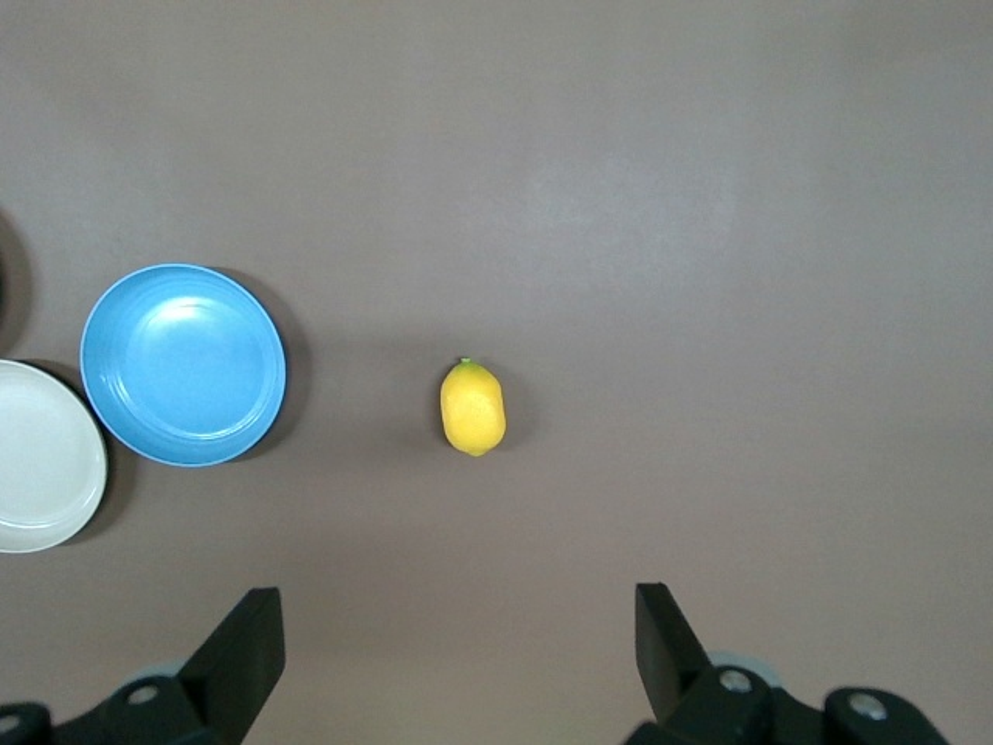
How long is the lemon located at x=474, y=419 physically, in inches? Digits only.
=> 3.7
